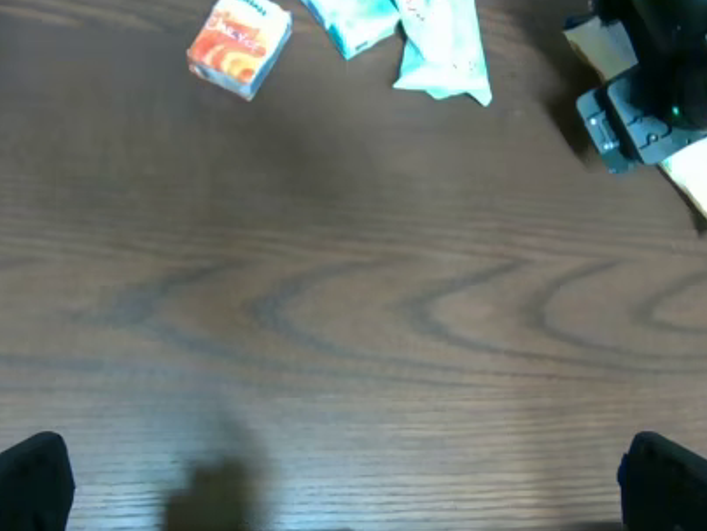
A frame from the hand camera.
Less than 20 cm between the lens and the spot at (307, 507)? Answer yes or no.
no
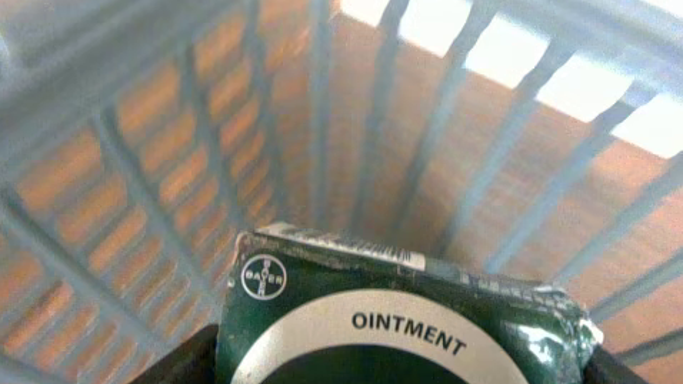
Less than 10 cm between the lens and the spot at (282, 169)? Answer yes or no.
no
